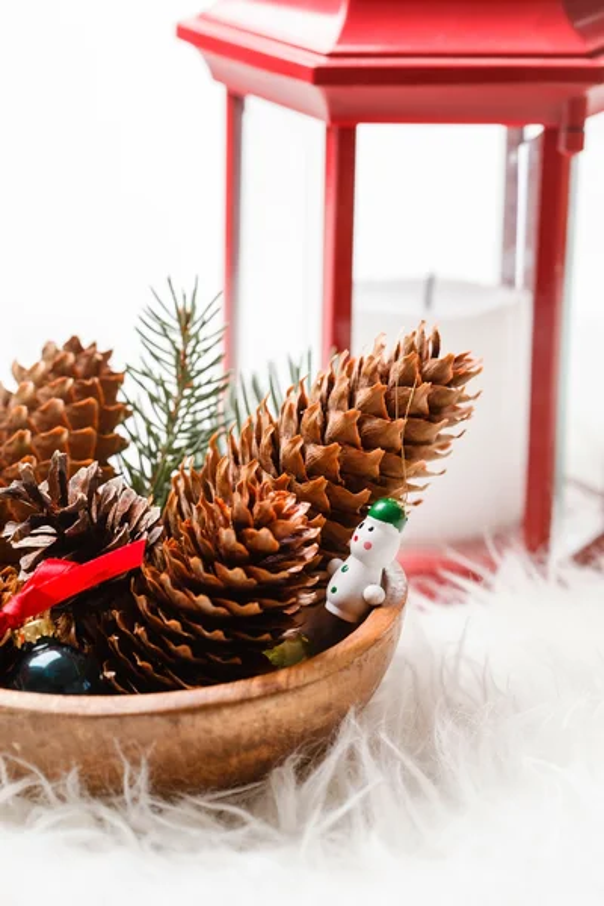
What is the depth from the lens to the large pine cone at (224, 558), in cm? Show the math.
Opposite edges: (277, 479), (125, 691)
Real size parallel to the image plane ≈ 7.7 cm
Size in pixels = √((277 - 125)² + (691 - 479)²) = 261 px
Focal length ≈ 2320 px
Distance = focal length × real size / size in pixels = 2320 × 7.7 / 261 = 68.4 cm
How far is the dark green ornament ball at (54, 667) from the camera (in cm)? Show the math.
Opposite edges: (12, 667), (99, 675)
Real size parallel to the image plane ≈ 2.6 cm
Size in pixels = √((99 - 12)² + (675 - 667)²) = 87 px
Distance = focal length × real size / size in pixels = 2320 × 2.6 / 87 = 69.3 cm
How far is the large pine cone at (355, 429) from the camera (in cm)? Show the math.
Opposite edges: (291, 488), (479, 364)
Real size parallel to the image plane ≈ 7.0 cm
Size in pixels = √((479 - 291)² + (488 - 364)²) = 225 px
Distance = focal length × real size / size in pixels = 2320 × 7.0 / 225 = 72.2 cm
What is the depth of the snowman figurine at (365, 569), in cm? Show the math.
Opposite edges: (383, 498), (348, 623)
Real size parallel to the image plane ≈ 4.0 cm
Size in pixels = √((383 - 348)² + (623 - 498)²) = 130 px
Distance = focal length × real size / size in pixels = 2320 × 4.0 / 130 = 71.4 cm
